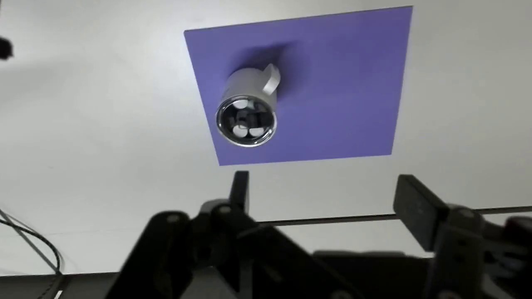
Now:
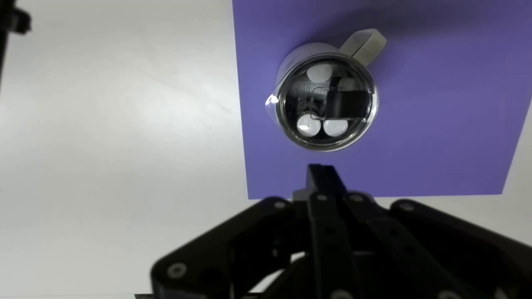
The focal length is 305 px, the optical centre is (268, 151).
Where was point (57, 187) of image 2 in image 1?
[89, 164]
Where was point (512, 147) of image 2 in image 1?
[394, 124]
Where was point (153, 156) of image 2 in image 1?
[150, 142]
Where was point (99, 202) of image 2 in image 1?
[119, 173]
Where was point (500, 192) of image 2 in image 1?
[390, 153]
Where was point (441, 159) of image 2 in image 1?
[346, 134]
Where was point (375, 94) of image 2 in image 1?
[274, 114]
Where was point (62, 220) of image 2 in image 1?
[95, 185]
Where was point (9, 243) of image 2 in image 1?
[63, 201]
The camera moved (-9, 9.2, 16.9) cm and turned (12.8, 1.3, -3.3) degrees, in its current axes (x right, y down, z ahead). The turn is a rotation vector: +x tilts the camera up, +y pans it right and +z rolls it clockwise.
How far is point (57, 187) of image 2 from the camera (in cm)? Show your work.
Match in image 1: (89, 164)
Lens distortion: small
Without the rotation = (89, 164) rotated by (-12.8, -1.3, 3.3) degrees = (71, 224)
Parallax in y = 224 − 187 = 37 px
Pixels from centre = 224 − 151 = 73 px
Depth = (focal length × move down − pixels from centre × move ahead) ÷ parallax = (305 × 9.2 − 73 × 16.9) ÷ 37 = (2806 − 1233.7) ÷ 37 = 1572.3 ÷ 37 = 42.5 cm
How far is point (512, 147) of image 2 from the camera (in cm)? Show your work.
Match in image 1: (394, 124)
Lens distortion: small
Without the rotation = (394, 124) rotated by (-12.8, -1.3, 3.3) degrees = (386, 199)
Parallax in x = 386 − 512 = -126 px
Pixels from centre = 386 − 268 = 118 px
Depth = (focal length × move right − pixels from centre × move ahead) ÷ parallax = (305 × (-9) − 118 × 16.9) ÷ (-126) = (-2745 − 1994.2) ÷ (-126) = -4739.2 ÷ (-126) = 37.6 cm
